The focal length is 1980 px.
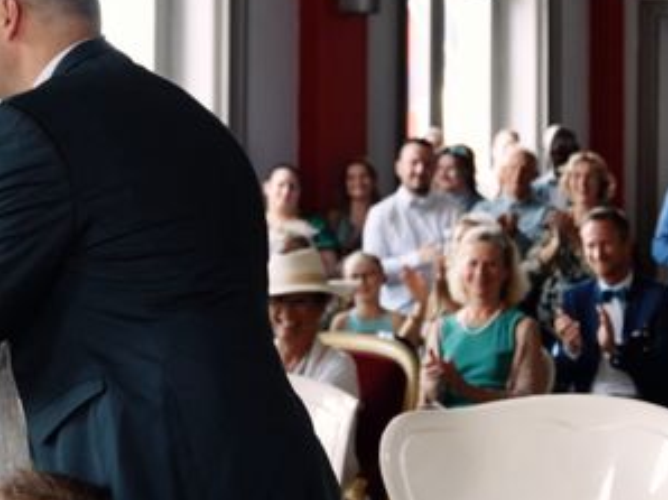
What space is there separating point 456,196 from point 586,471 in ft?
19.4

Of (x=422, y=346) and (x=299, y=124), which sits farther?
(x=299, y=124)

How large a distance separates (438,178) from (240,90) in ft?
3.59

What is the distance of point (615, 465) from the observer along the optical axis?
10.9 feet

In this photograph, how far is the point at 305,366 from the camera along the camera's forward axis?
5366 mm

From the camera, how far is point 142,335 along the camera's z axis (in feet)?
7.05

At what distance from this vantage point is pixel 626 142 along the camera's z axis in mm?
13732

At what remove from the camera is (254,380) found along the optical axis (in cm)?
220

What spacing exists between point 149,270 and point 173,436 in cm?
18

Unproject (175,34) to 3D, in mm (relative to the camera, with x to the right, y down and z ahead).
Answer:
(-772, -1052, 9644)

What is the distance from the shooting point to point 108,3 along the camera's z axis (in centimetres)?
915

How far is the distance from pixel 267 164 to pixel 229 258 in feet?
25.3

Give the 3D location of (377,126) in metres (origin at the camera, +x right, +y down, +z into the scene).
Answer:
(0.24, -0.67, 10.77)

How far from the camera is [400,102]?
430 inches

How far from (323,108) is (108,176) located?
799 cm

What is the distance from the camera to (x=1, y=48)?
229 cm

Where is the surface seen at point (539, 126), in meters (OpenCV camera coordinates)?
(1.33, -0.80, 12.96)

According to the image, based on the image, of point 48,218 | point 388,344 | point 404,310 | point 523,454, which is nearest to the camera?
point 48,218

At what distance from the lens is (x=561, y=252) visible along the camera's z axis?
25.8ft

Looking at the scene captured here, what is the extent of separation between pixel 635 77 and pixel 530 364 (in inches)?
314

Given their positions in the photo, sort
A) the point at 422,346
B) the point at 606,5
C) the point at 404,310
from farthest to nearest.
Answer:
the point at 606,5, the point at 404,310, the point at 422,346

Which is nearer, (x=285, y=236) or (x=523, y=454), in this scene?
(x=523, y=454)

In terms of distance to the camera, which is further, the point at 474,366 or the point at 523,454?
the point at 474,366
